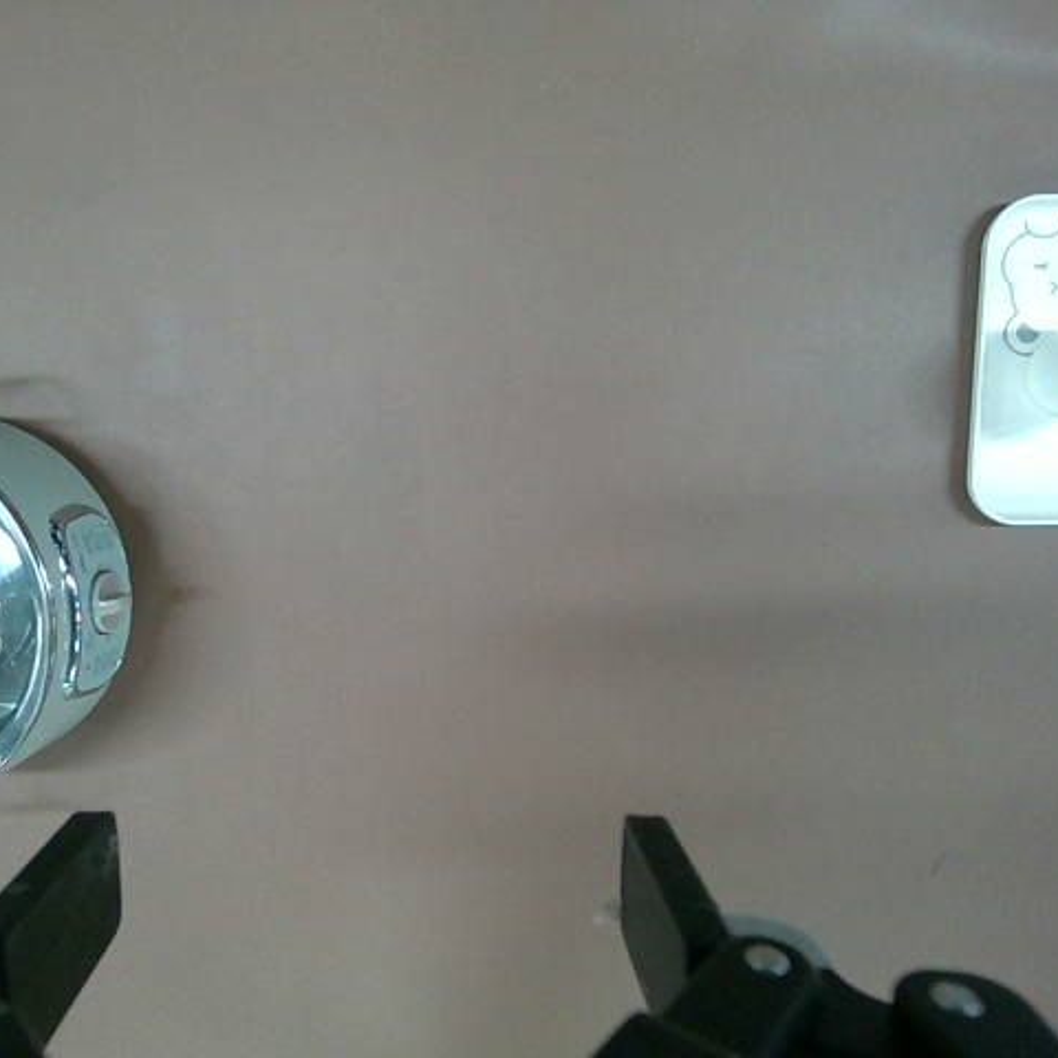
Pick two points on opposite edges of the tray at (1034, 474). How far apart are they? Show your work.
True span ≈ 22.3 cm
Opposite edges: (1043, 195), (1043, 525)
Apparent span = 525 - 195 = 330 px
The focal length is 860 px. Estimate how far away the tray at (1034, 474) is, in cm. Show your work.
Distance = focal length · true span / apparent span = 860 · 22.3 / 330 = 58.1 cm
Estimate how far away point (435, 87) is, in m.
0.581
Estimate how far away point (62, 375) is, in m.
0.614
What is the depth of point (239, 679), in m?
0.635
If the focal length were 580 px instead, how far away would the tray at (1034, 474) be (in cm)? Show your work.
Distance = focal length · true span / apparent span = 580 · 22.3 / 330 = 39.2 cm
